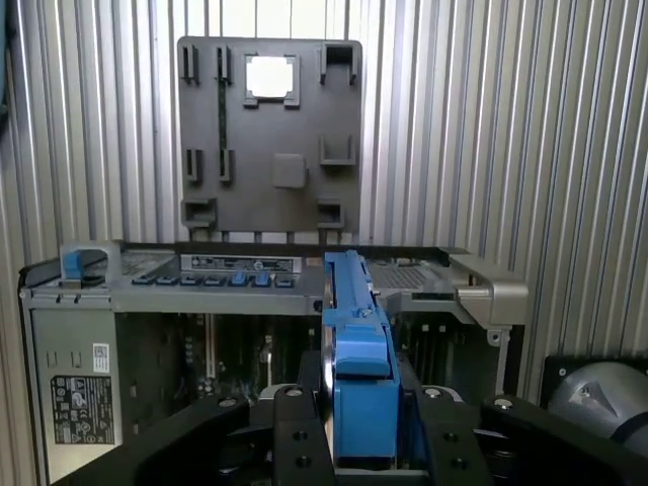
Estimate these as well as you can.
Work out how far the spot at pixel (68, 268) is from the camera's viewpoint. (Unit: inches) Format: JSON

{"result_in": 12.6}

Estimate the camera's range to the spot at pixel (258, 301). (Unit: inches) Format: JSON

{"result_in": 12.7}

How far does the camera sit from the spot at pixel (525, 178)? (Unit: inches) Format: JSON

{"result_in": 19.0}

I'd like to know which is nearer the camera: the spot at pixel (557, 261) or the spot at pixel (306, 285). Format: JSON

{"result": "spot at pixel (306, 285)"}

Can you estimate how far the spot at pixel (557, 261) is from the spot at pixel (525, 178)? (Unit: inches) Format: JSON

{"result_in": 4.5}

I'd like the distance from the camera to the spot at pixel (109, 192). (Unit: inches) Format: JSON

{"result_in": 18.5}

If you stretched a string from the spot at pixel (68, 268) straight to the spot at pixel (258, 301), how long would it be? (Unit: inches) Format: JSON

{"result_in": 6.2}

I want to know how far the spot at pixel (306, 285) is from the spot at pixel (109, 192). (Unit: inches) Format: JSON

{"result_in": 11.0}

